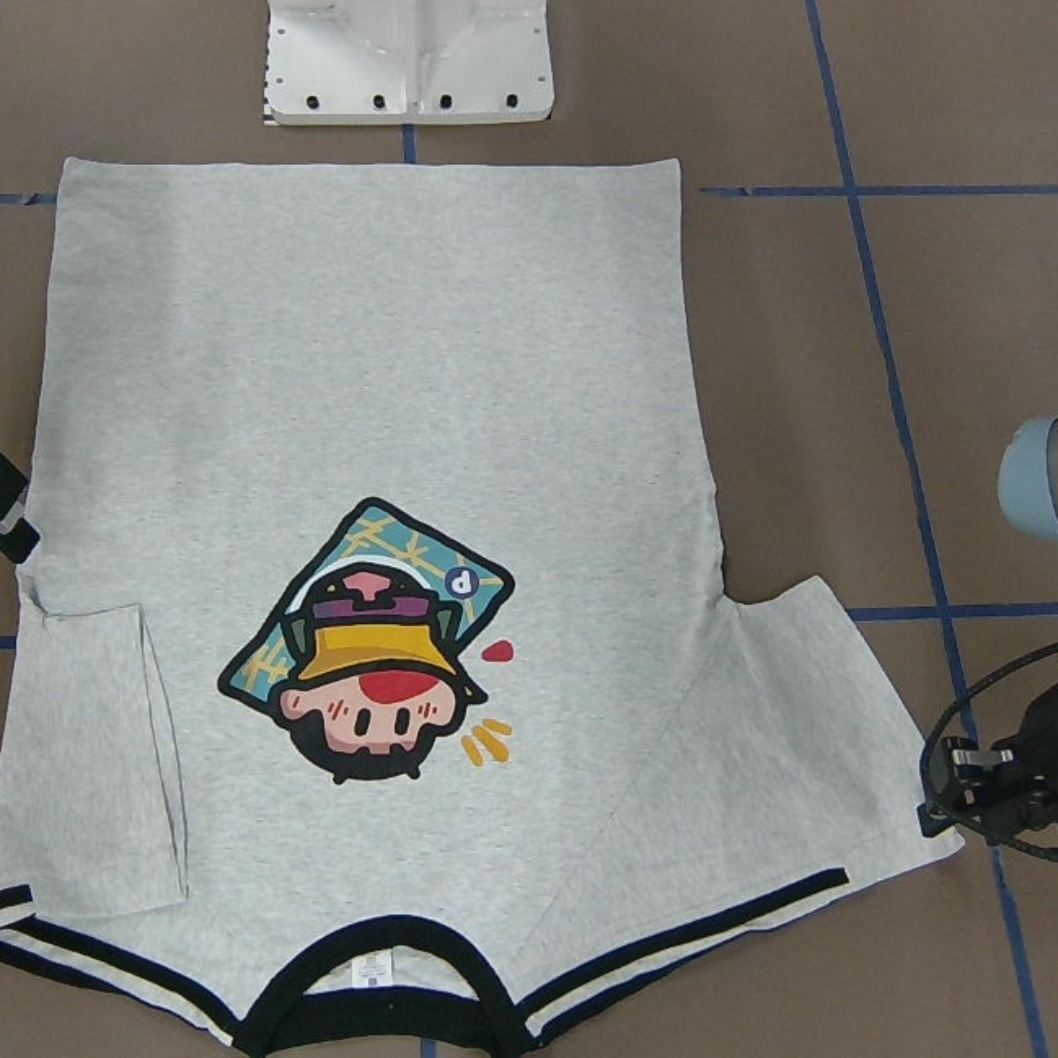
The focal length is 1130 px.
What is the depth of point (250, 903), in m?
0.750
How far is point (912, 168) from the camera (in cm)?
103.4
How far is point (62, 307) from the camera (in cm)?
92.8
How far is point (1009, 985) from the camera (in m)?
0.746
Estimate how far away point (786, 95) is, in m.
1.067
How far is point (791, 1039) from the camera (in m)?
0.728
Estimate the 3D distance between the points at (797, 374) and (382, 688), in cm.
42.8
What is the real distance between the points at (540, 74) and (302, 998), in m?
0.799
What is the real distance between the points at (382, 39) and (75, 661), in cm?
61.7
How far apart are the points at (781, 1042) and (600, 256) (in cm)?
61.7
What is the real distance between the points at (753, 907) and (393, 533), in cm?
36.6
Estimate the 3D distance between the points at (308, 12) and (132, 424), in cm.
44.4
